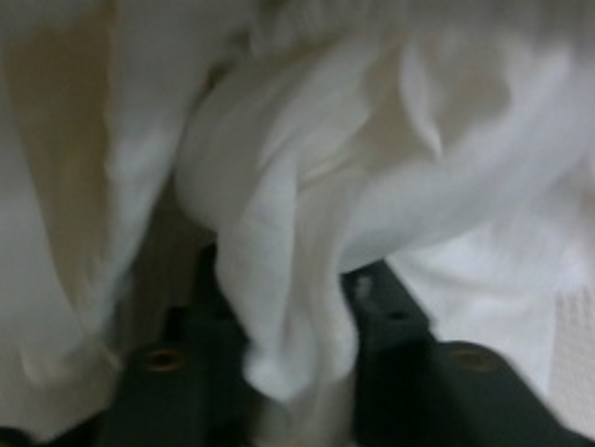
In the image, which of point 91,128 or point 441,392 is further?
point 91,128

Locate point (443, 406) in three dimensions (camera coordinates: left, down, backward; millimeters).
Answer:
(-18, 22, -63)

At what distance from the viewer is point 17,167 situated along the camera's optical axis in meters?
0.098

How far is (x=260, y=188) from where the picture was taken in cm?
8.0

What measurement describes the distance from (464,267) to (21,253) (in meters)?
0.099

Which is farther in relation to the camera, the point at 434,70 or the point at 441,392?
the point at 434,70

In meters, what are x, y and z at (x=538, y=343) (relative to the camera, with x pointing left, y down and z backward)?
(-0.067, 0.034, -0.146)

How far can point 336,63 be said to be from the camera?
0.276ft

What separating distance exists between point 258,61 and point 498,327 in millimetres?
94

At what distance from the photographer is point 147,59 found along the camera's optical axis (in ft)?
0.277

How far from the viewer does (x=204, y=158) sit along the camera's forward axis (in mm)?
87

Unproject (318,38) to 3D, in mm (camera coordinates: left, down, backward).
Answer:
(-3, -31, -86)

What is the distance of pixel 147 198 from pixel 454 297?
0.078 metres

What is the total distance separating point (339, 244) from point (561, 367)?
103mm

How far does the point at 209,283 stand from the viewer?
84 millimetres

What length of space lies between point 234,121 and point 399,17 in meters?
0.032

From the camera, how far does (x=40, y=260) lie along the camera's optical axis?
0.323 feet

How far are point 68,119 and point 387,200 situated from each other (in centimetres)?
6.3

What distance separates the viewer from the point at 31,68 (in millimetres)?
95

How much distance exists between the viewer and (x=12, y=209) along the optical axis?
9.7cm
